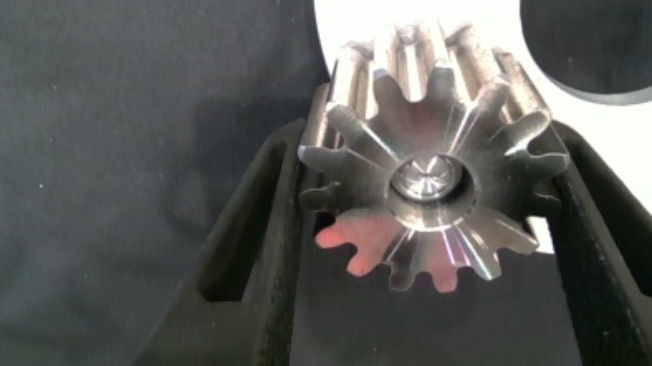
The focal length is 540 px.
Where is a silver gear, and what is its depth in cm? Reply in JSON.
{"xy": [434, 171], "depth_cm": 10.6}
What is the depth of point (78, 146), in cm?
14.4
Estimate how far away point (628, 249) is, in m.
0.091
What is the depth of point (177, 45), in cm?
12.9
